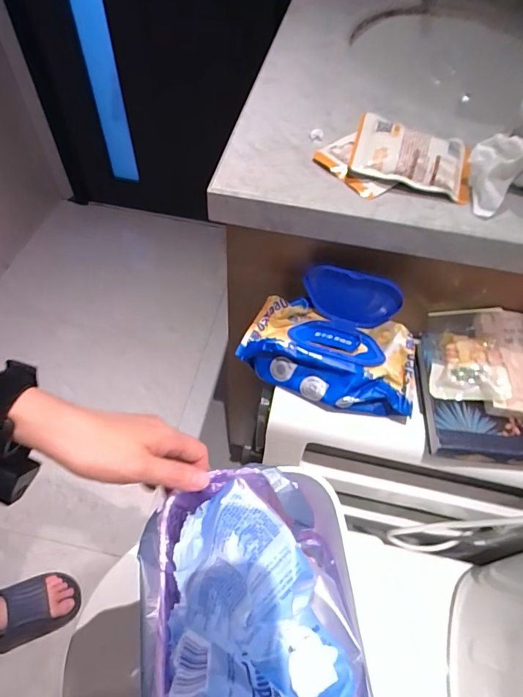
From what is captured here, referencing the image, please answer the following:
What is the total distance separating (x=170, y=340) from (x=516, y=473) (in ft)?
3.68

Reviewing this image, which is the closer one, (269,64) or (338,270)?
(338,270)

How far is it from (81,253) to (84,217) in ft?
0.75

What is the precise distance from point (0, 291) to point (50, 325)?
0.777 ft

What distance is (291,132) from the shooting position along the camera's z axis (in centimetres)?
47.9

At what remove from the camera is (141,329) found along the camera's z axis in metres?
1.42

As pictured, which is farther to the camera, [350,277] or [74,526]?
[74,526]

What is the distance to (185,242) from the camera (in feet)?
5.18

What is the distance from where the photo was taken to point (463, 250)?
1.339 ft

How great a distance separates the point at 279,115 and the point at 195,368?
0.93 metres

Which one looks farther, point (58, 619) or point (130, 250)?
point (130, 250)

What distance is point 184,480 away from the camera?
300 mm

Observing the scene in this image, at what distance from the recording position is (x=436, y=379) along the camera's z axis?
17.79 inches

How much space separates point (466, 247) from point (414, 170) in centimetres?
9.4

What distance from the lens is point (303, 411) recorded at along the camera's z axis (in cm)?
47.3

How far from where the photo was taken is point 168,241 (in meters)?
1.61

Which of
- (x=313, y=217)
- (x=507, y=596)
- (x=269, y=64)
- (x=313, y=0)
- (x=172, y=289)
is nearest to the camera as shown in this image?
(x=313, y=217)

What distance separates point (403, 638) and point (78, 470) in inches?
22.94

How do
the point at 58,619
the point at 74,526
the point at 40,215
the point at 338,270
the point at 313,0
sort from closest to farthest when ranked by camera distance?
the point at 338,270 → the point at 313,0 → the point at 58,619 → the point at 74,526 → the point at 40,215

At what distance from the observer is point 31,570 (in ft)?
3.09

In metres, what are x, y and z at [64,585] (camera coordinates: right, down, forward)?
(-0.434, 0.521, 0.902)

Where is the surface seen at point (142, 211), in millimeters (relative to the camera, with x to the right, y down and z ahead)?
(-501, -575, 1726)

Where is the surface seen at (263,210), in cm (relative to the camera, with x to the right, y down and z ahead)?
(0.2, -14.0, 41.5)
